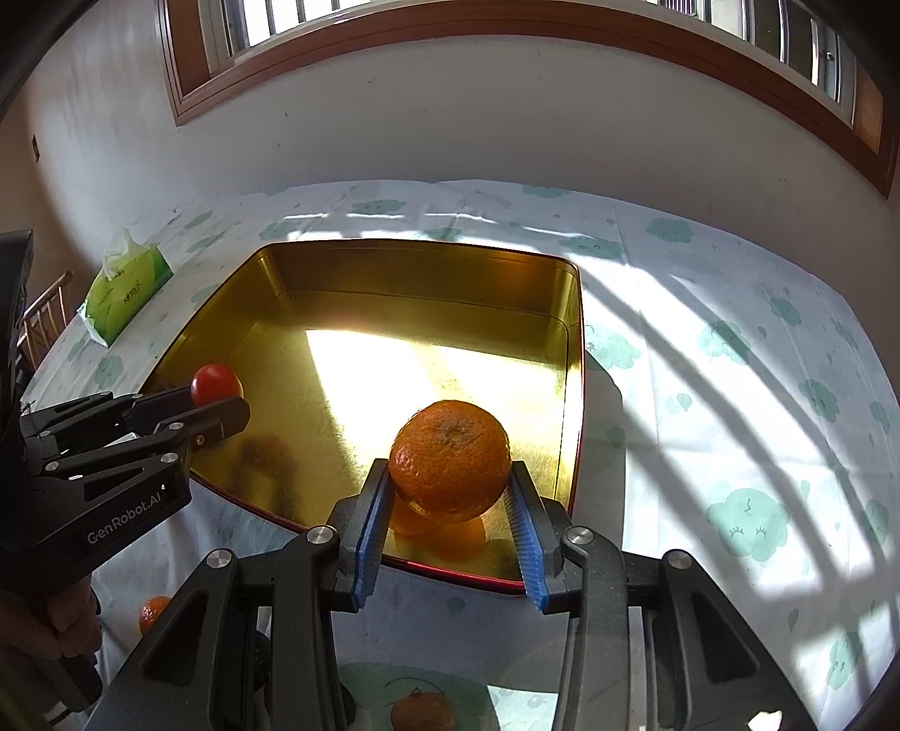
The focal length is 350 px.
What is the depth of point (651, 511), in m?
0.142
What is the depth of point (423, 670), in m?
0.107
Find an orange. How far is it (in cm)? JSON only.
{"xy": [448, 465], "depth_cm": 9.9}
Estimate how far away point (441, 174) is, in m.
0.505
